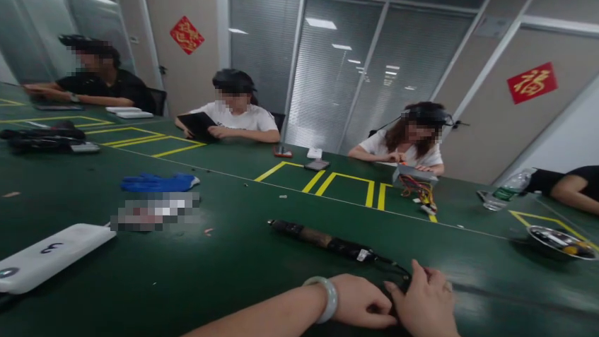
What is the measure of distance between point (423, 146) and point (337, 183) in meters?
0.712

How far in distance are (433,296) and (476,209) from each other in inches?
29.31

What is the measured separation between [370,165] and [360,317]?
3.295ft

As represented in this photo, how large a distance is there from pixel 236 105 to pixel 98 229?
1.098 metres

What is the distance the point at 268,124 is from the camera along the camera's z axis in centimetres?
135.7

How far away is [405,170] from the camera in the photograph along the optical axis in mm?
907

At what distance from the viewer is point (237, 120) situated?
1.428 meters

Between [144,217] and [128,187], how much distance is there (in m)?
0.178

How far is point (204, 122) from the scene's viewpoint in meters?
1.186

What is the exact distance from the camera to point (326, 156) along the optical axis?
115.3 cm

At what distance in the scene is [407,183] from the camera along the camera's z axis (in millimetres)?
782

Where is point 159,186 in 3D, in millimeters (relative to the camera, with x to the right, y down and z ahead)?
(-365, 66, 611)

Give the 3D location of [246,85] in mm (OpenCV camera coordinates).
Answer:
(-276, -583, 1320)

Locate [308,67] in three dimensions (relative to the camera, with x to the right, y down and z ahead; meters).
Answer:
(0.140, -1.668, 3.056)

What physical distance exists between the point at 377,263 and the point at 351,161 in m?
0.830

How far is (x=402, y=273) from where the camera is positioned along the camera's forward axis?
1.252ft

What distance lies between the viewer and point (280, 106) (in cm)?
634.7

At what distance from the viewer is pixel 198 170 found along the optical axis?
31.30 inches
